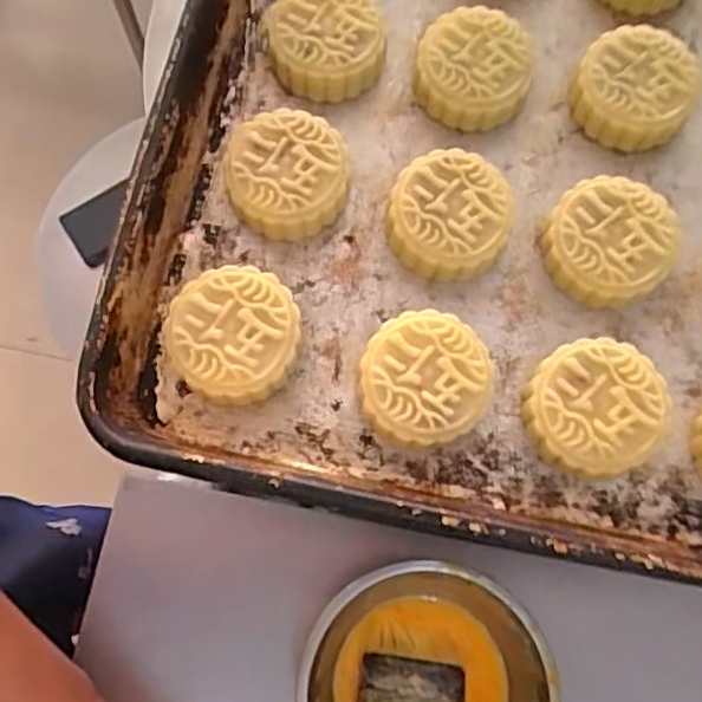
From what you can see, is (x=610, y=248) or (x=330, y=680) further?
(x=330, y=680)

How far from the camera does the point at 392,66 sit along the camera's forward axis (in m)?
0.43

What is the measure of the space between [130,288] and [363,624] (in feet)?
0.96

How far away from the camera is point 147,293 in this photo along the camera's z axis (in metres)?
0.38

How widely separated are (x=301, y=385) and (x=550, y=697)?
277 mm

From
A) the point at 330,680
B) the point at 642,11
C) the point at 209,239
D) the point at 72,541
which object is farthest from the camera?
the point at 72,541

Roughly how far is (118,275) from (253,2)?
0.662ft

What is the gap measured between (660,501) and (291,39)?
31.3cm

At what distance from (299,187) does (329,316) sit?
0.07 m

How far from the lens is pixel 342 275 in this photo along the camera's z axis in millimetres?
397

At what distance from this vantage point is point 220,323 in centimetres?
36.1

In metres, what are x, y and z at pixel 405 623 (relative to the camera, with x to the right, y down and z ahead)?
(0.039, 0.194, 0.518)

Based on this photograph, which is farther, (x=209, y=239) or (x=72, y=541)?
(x=72, y=541)

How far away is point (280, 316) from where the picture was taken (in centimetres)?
36.2

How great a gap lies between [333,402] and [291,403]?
22 millimetres

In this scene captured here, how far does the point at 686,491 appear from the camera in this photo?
1.196ft

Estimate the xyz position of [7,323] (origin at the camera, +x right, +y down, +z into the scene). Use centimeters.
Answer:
(-62.7, -5.1, 133.2)

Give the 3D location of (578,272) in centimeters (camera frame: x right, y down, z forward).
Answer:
(11.7, -4.1, 37.7)

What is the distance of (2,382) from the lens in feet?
4.48

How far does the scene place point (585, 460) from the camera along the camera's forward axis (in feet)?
1.15

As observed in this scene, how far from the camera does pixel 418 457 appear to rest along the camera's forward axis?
0.37m

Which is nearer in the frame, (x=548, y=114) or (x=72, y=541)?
(x=548, y=114)

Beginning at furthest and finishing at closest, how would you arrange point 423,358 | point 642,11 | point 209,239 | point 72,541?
point 72,541, point 642,11, point 209,239, point 423,358
